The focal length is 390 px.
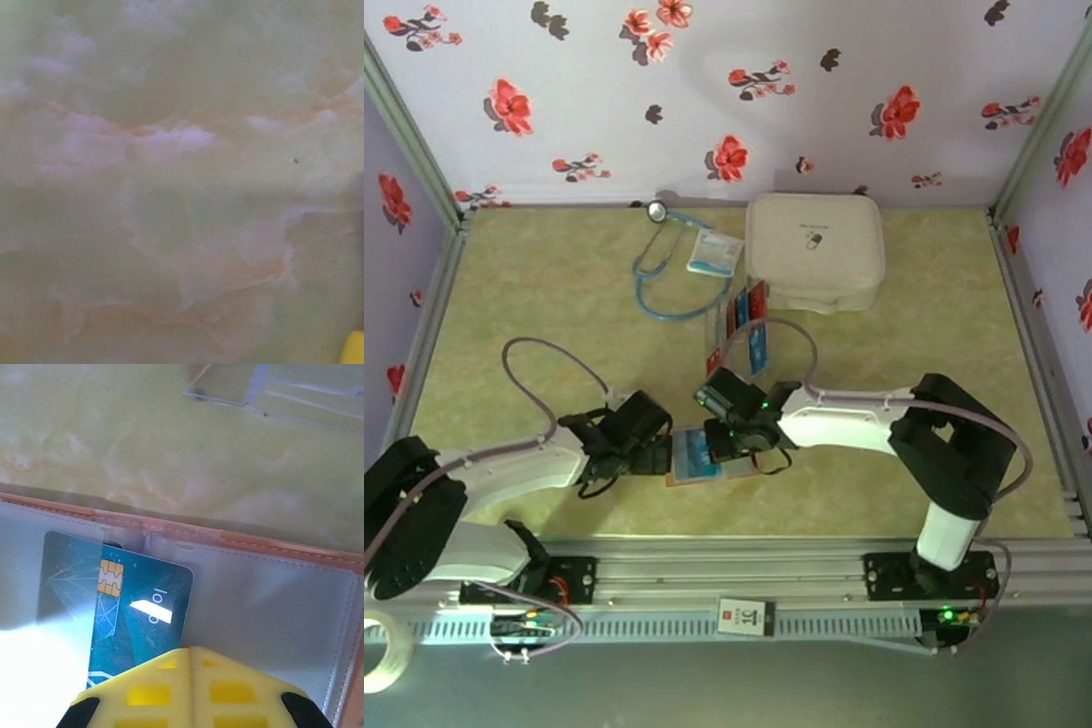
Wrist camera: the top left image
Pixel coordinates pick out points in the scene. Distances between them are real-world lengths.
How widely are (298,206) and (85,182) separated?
51 mm

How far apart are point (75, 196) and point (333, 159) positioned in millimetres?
62

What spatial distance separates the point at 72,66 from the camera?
9.2cm

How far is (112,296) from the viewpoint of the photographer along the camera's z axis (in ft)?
0.30

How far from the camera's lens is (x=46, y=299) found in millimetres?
90

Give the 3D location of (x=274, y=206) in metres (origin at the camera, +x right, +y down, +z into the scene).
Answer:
(0.022, 0.006, 0.094)

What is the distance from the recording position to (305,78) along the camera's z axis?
9.5 cm

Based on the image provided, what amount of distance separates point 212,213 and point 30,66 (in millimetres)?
55

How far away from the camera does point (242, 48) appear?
3.72 inches

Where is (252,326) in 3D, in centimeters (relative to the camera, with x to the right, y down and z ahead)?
(1.7, 3.5, 9.3)

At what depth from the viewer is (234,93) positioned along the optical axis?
0.09 meters

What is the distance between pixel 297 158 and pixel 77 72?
0.182ft

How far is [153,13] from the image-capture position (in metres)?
0.09

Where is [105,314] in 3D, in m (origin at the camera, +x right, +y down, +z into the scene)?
(-0.018, 0.032, 0.091)

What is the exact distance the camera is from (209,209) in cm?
9.3

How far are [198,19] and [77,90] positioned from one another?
0.108 feet

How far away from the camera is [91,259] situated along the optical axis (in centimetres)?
9.1

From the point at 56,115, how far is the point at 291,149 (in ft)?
0.18
